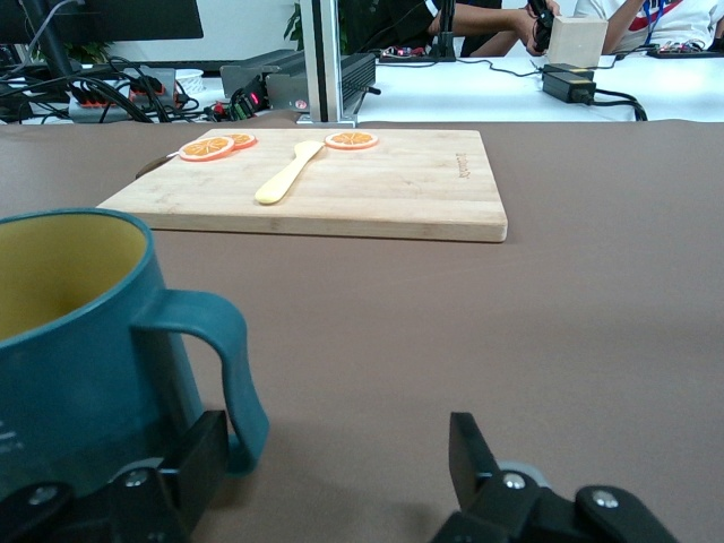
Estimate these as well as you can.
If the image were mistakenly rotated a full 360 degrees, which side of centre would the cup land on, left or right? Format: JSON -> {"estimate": "left"}
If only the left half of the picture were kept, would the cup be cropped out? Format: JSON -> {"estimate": "no"}
